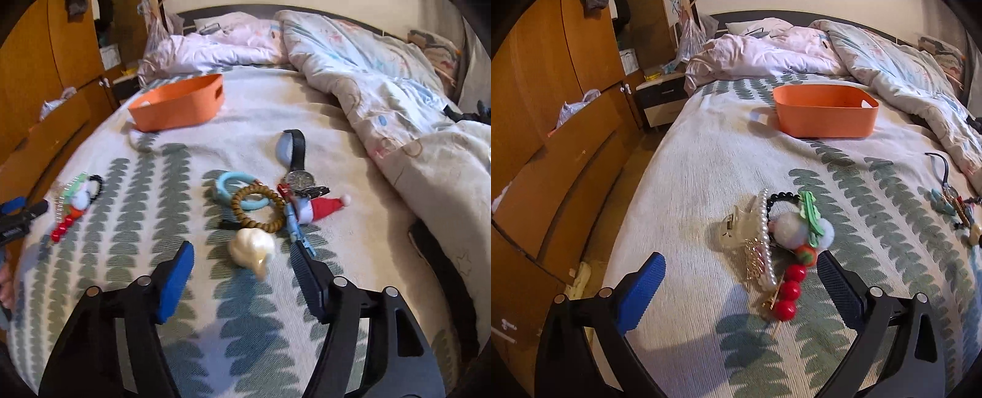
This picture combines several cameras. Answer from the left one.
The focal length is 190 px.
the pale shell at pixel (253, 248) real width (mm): 31
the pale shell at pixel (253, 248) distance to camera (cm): 12.9
